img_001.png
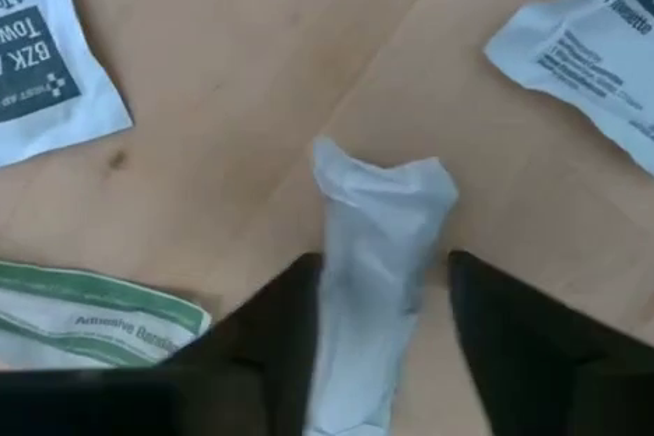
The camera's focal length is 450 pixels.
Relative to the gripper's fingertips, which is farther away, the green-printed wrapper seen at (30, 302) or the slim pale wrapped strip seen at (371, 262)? The green-printed wrapper
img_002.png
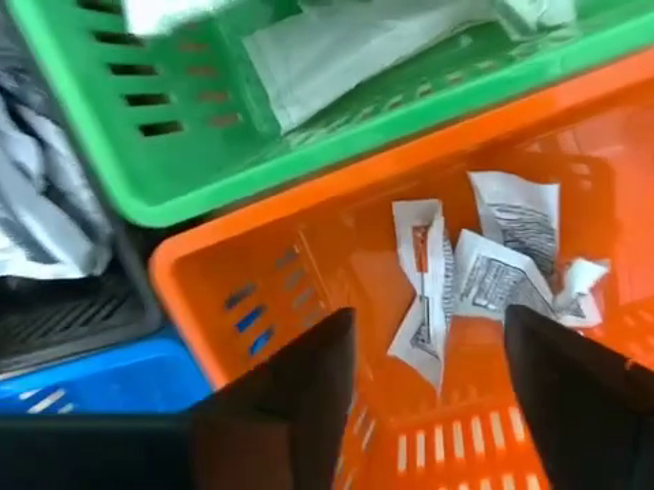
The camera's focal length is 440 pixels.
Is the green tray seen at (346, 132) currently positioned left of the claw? Yes
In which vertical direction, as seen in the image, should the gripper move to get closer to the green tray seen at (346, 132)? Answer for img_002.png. Up
